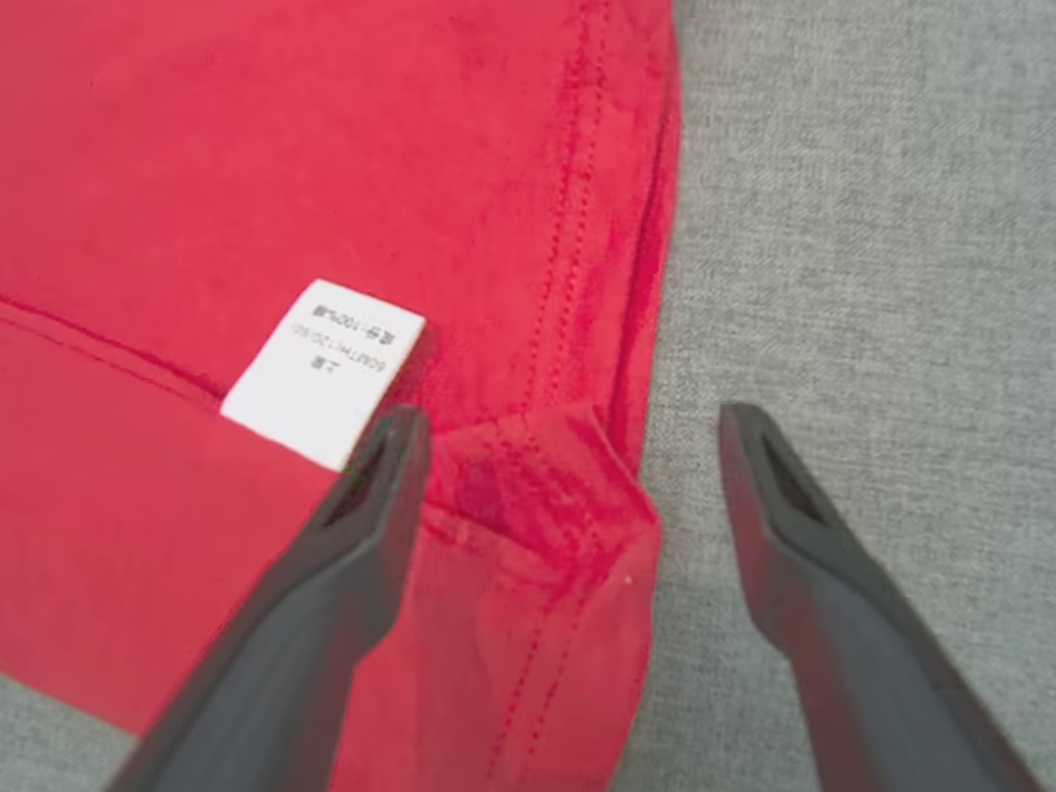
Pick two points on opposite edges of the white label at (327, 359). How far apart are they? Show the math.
Actual span ≈ 3.2 cm
Edges: (277, 443), (367, 294)
Span in the image = sqrt((367 - 277)^2 + (443 - 294)^2) = 174 px
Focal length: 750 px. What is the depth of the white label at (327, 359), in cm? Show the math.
Depth = focal length * actual span / span in the image = 750 * 3.2 / 174 = 13.8 cm
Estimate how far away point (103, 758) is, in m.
0.152
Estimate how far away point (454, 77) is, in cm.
15.3
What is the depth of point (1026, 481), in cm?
13.0
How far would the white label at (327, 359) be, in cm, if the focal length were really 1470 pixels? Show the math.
Depth = focal length * actual span / span in the image = 1470 * 3.2 / 174 = 27.0 cm
